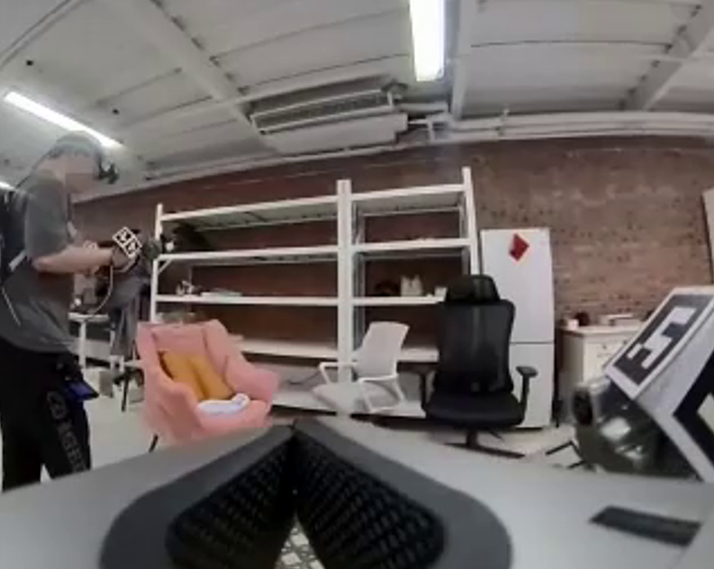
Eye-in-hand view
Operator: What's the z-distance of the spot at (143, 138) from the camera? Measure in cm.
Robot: 295.1 centimetres
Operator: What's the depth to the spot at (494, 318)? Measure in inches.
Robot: 79.0 inches
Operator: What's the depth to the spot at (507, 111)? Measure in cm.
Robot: 284.7 centimetres
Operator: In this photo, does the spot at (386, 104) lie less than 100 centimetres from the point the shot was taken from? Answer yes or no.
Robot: no
